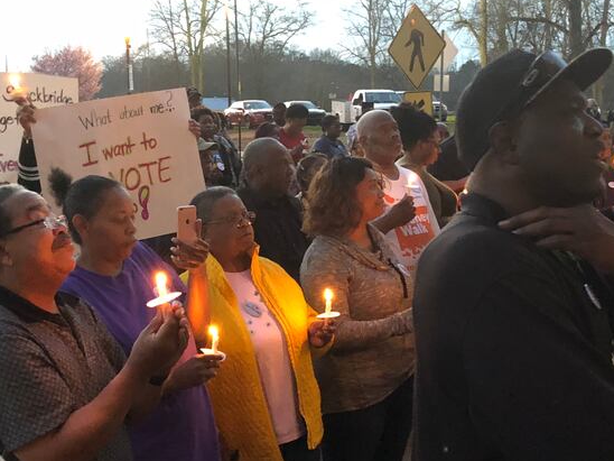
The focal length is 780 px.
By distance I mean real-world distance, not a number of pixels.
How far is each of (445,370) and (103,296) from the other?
70.3 inches

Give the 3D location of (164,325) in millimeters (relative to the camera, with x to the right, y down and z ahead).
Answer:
(-433, 289, 2363)

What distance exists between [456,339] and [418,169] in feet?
14.5

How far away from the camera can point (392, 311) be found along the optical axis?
396 cm

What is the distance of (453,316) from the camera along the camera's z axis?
1.57m

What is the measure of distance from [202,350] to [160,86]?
48990 mm

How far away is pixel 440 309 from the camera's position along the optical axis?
1.60 metres

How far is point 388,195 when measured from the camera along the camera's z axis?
5.14m

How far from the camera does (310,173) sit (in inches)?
239

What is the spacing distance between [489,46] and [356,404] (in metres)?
30.5

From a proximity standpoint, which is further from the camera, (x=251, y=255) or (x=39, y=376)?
(x=251, y=255)

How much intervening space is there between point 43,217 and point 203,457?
1.20 m

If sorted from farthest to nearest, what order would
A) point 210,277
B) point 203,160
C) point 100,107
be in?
point 203,160 > point 100,107 > point 210,277

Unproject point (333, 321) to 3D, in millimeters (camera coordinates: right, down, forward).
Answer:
(122, 421, 3624)

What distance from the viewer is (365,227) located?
419 centimetres

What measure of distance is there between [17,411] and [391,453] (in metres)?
2.52

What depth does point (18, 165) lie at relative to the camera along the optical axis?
15.9 feet

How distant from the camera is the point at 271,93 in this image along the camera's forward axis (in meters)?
60.2

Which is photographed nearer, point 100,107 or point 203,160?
point 100,107

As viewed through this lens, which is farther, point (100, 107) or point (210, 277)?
point (100, 107)

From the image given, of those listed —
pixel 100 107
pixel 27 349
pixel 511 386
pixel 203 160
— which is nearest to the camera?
pixel 511 386

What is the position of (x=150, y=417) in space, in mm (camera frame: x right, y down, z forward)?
(-610, 731, 3040)

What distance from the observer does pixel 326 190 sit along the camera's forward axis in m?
4.08
